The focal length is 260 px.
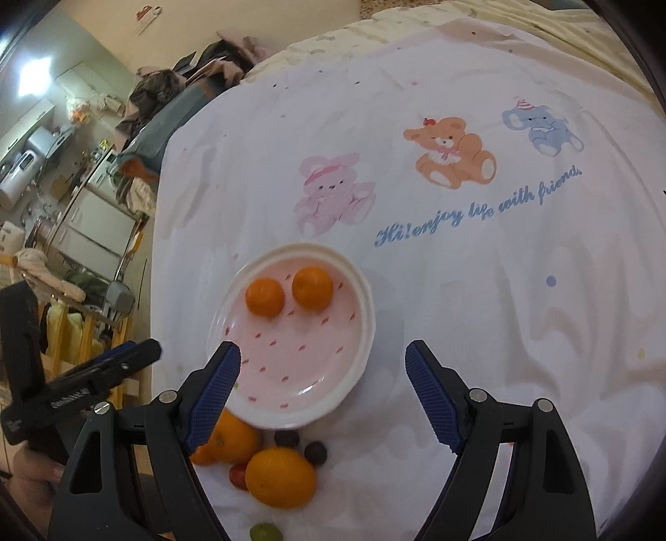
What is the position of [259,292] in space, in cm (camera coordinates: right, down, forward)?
(-6.9, 1.7, 27.3)

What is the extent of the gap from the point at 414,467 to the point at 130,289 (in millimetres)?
2234

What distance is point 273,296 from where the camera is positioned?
0.891 feet

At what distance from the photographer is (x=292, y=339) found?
266mm

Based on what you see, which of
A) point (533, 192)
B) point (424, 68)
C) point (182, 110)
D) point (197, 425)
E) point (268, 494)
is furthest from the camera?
point (182, 110)

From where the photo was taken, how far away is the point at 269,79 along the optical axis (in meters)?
0.590

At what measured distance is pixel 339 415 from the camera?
0.204m

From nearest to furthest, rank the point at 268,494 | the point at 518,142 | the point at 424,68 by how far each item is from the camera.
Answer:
the point at 268,494 < the point at 518,142 < the point at 424,68

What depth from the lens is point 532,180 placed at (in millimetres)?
197

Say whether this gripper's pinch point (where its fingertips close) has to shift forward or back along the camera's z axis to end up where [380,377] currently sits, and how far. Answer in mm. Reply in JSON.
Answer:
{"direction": "forward", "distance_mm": 74}

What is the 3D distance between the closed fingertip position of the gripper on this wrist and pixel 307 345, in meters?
0.131

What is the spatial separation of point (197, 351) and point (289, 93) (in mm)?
556

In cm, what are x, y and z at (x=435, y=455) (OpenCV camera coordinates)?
(8.8, 14.0, 15.2)

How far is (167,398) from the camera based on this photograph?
0.070m

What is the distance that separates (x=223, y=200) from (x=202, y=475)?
0.428 meters

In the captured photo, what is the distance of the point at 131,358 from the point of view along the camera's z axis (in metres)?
0.142

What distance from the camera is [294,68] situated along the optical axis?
568mm

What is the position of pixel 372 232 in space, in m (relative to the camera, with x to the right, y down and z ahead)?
(0.053, -0.048, 0.270)

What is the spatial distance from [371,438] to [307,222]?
255 millimetres

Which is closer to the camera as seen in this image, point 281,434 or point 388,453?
point 388,453

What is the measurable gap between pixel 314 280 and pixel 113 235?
2.716 meters

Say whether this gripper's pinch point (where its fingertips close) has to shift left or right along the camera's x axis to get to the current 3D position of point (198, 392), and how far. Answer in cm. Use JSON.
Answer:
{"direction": "left", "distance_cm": 4.5}

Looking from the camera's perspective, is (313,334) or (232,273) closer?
(313,334)

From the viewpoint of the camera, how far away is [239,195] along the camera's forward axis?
40.5cm

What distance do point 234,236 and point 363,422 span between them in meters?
0.304

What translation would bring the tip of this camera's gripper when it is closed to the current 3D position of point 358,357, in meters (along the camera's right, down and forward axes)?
(0.028, 0.031, 0.079)

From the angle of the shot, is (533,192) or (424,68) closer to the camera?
(533,192)
